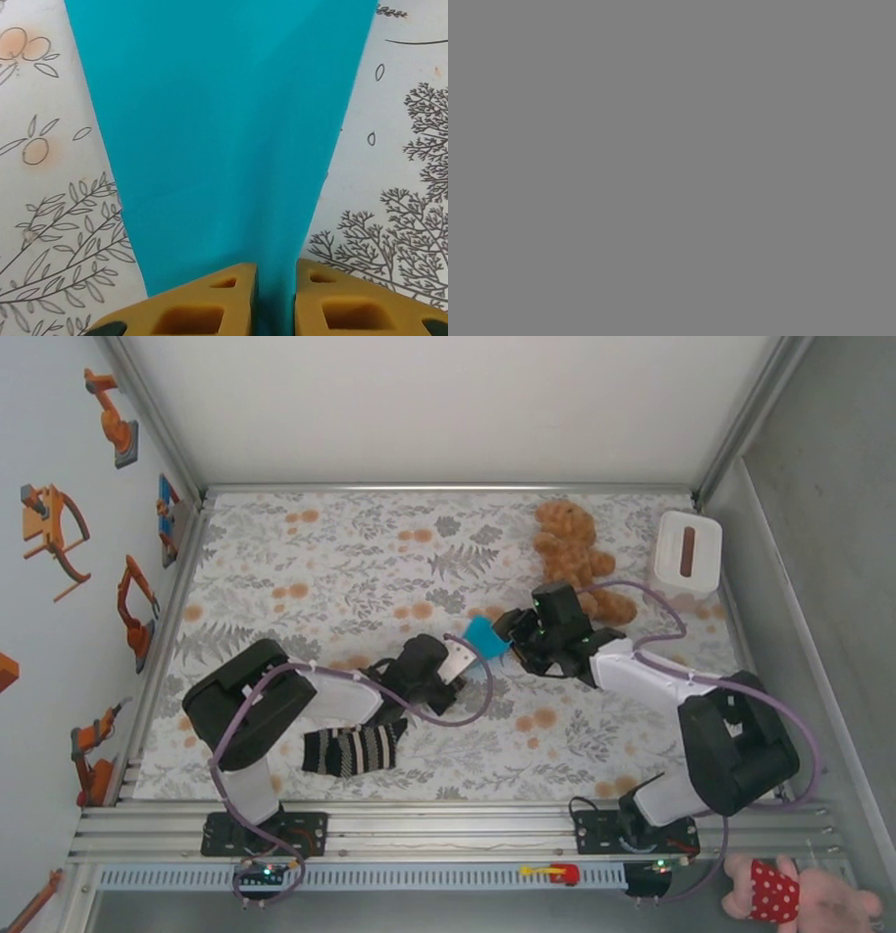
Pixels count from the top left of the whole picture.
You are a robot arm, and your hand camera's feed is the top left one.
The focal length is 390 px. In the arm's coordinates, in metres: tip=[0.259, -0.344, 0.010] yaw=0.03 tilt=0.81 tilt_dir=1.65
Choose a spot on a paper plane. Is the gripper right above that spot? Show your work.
Paper plane: at (221, 78)
Where the gripper would land: (273, 279)
Offset right in the picture ≈ -0.014 m
Offset up in the picture ≈ 0.056 m
Picture right, in the arm's axes = (cos(yaw), sin(yaw)) = (cos(0.03), sin(0.03)) = (1.000, 0.030)
Picture up, in the arm's axes = (-sin(yaw), cos(yaw)) = (-0.030, 1.000)
Move = offset right · picture right + offset up · picture up = -0.014 · (1.000, 0.030) + 0.056 · (-0.030, 1.000) = (-0.016, 0.056) m
Target = tip + move = (0.259, -0.344) + (-0.016, 0.056) = (0.243, -0.288) m
Length of the move = √((-0.016)² + 0.056²) = 0.058 m
Lined up (within 0.02 m)? 0.058 ≥ 0.02, so no
